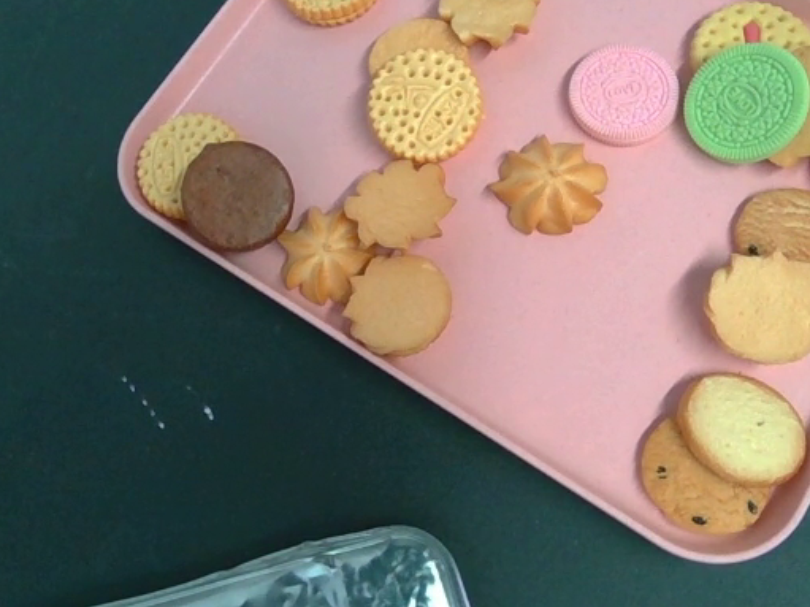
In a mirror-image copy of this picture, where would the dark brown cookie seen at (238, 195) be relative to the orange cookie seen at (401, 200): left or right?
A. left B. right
B.
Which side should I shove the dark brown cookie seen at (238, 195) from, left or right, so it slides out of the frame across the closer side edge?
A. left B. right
B.
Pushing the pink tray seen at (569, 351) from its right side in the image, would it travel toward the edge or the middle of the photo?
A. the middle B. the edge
A.
